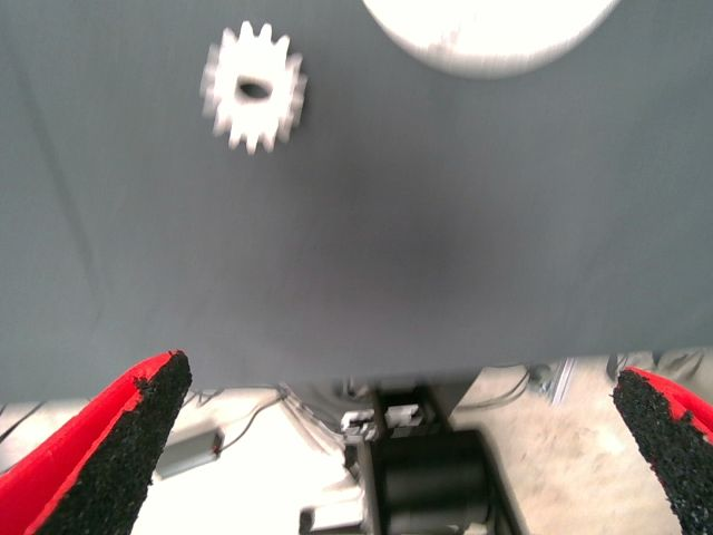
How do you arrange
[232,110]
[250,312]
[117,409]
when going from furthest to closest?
[250,312] > [232,110] > [117,409]

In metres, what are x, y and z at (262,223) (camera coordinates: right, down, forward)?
(-0.053, -0.025, 0.228)

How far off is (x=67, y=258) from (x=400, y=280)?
0.179 m

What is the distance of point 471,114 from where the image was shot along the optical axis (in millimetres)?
213

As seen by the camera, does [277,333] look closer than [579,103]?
No

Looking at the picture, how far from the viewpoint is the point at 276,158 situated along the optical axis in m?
0.214

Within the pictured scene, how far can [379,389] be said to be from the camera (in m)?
0.792

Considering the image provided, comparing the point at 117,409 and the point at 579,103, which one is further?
the point at 579,103

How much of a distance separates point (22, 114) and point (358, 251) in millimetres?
169

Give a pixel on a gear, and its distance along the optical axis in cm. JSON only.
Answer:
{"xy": [253, 86], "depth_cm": 18.3}

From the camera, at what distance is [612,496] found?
5.409ft

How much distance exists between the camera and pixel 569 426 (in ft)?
4.791

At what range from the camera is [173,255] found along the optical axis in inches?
9.06

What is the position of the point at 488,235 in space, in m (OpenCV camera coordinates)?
(0.070, -0.020, 0.244)

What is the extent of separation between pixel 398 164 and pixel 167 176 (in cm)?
11.5

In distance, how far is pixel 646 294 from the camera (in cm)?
27.3

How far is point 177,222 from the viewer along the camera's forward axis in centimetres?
22.3

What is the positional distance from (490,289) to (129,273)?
0.204 m
